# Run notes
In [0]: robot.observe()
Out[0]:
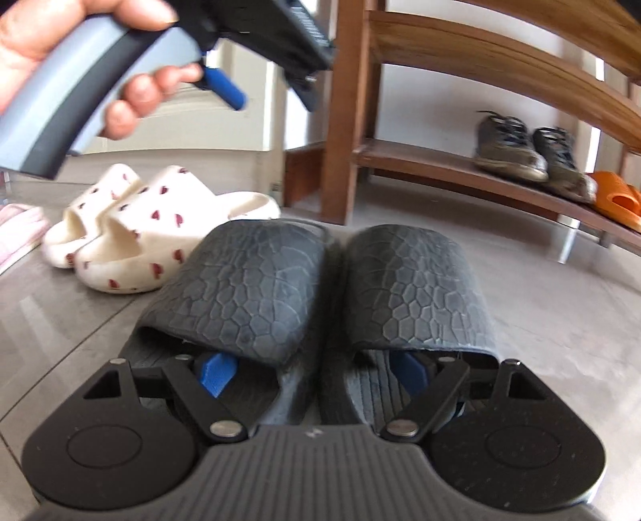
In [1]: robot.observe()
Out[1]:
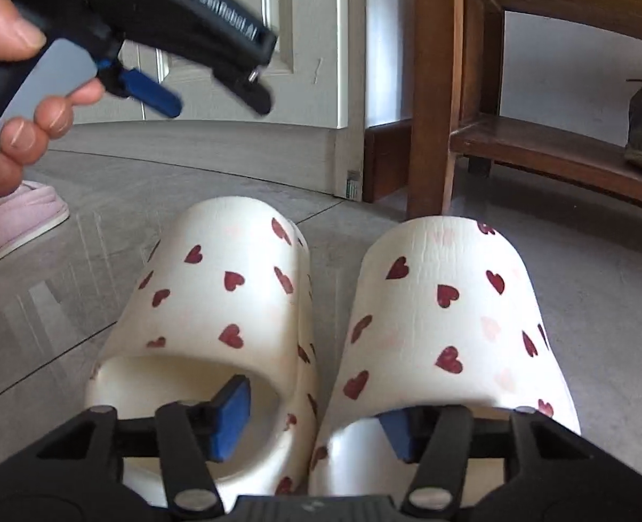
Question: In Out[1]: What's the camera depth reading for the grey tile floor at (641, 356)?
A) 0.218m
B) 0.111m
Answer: A) 0.218m

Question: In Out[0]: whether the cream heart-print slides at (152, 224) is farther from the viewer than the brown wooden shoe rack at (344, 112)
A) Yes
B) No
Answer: B) No

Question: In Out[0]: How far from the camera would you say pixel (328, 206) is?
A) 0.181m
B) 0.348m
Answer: B) 0.348m

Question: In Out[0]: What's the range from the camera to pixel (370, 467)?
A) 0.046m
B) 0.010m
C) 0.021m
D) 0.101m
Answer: A) 0.046m

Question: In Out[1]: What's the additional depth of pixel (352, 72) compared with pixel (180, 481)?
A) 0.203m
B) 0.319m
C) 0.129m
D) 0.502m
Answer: B) 0.319m

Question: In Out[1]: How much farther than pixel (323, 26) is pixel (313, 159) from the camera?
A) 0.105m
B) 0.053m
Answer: A) 0.105m

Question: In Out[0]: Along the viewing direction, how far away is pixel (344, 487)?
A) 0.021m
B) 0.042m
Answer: B) 0.042m

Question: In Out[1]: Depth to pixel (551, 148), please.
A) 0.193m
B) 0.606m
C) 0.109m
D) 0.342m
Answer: D) 0.342m

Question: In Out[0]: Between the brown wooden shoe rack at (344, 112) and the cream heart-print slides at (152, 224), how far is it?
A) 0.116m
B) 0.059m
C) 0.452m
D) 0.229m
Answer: D) 0.229m

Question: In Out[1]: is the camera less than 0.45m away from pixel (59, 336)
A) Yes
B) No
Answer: A) Yes

